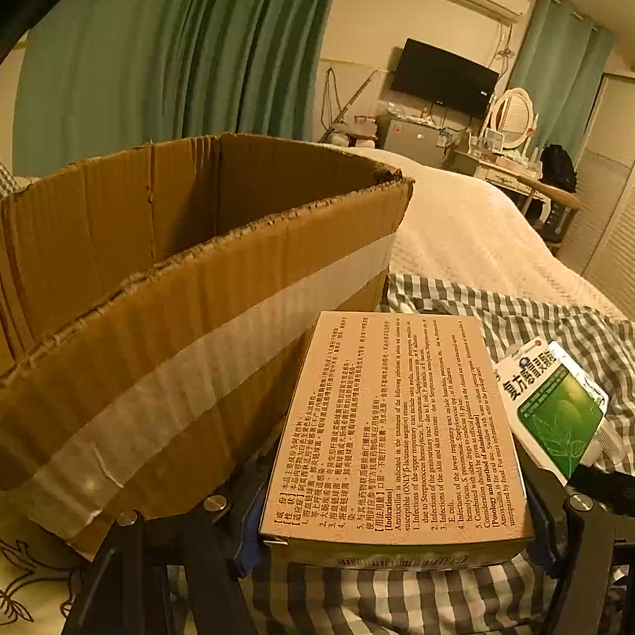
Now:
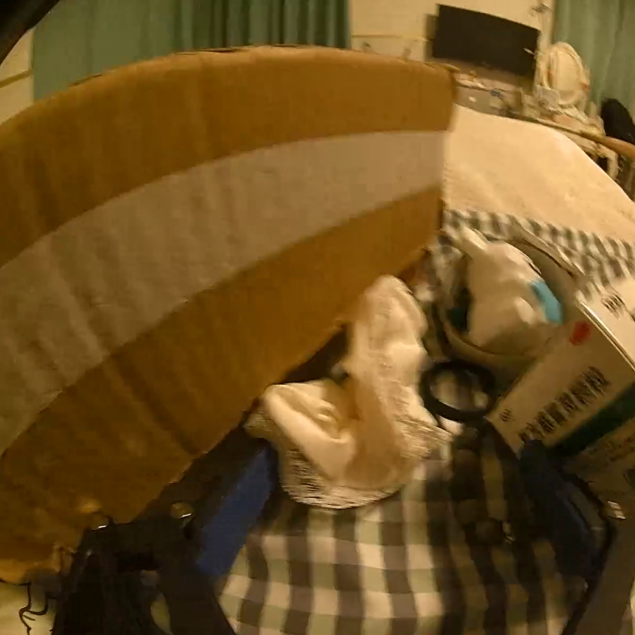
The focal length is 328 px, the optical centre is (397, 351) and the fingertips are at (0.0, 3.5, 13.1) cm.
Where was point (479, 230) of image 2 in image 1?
[411, 293]
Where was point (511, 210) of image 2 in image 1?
[439, 270]
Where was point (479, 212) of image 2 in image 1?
[412, 275]
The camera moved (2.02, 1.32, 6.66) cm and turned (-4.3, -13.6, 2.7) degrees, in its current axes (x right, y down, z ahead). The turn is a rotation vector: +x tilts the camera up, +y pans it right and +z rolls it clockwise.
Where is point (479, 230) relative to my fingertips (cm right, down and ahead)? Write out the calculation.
Same point in image 1: (411, 293)
Lens distortion: too large to triangulate
Estimated depth ≈ 25.0 cm
Right of the camera ≈ 6.8 cm
Down from the camera ≈ -9.9 cm
Offset = (right, down, depth) - fingertips = (6.8, -9.9, 25.0) - (0.0, 3.5, 13.1) = (6.8, -13.4, 11.9) cm
Between the fingers? no
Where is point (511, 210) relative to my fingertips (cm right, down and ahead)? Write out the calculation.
Same point in image 1: (439, 270)
Lens distortion: too large to triangulate
Estimated depth ≈ 28.8 cm
Right of the camera ≈ 11.2 cm
Down from the camera ≈ -13.9 cm
Offset = (right, down, depth) - fingertips = (11.2, -13.9, 28.8) - (0.0, 3.5, 13.1) = (11.2, -17.4, 15.7) cm
Between the fingers? no
